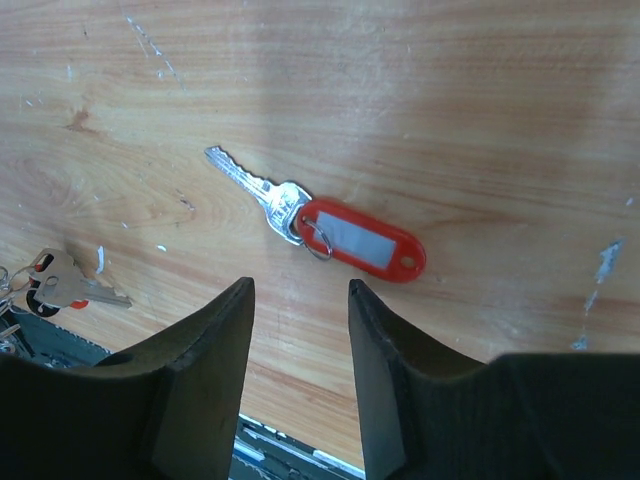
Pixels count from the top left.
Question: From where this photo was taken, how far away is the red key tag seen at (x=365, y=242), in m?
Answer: The depth of the red key tag seen at (x=365, y=242) is 0.138 m.

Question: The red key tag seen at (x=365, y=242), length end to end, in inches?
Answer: The span of the red key tag seen at (x=365, y=242) along its longest direction is 1.9 in.

